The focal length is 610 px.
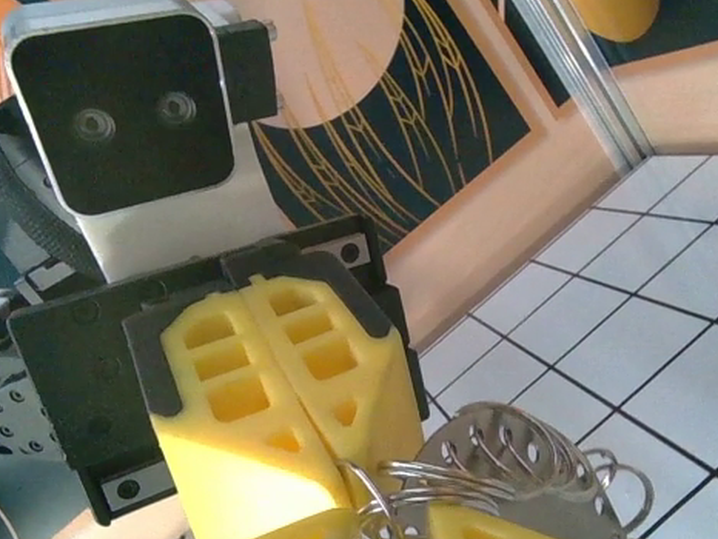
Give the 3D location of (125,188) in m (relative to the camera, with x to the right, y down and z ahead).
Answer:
(-0.057, -0.020, 0.154)

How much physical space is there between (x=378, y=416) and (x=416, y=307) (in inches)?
26.87

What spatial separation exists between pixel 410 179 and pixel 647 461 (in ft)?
1.509

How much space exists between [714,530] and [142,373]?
0.333 meters

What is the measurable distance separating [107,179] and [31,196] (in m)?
0.078

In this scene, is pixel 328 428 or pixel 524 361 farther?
pixel 524 361

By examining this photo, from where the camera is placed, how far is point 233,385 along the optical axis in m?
0.117

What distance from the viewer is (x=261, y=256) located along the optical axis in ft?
0.515

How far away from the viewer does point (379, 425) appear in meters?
0.108

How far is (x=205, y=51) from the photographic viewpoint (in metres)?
0.145

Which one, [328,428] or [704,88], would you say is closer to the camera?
[328,428]

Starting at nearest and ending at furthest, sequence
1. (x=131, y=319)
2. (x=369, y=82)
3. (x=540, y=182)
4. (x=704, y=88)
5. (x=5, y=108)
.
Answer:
(x=131, y=319), (x=5, y=108), (x=704, y=88), (x=369, y=82), (x=540, y=182)

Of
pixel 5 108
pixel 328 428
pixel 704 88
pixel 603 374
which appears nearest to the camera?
pixel 328 428

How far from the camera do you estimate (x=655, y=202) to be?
65.0 centimetres

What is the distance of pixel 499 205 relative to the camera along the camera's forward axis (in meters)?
0.787

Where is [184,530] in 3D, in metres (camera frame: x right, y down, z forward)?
(-0.227, 0.338, 0.772)

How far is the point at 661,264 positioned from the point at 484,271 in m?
0.267

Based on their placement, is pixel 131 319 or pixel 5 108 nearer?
pixel 131 319

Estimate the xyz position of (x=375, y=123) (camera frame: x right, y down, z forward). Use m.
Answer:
(0.020, -0.172, 0.739)

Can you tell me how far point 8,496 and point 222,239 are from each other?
2.370 ft

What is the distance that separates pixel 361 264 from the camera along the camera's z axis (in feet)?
0.625

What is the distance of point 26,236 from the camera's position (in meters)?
0.224

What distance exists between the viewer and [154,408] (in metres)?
0.112
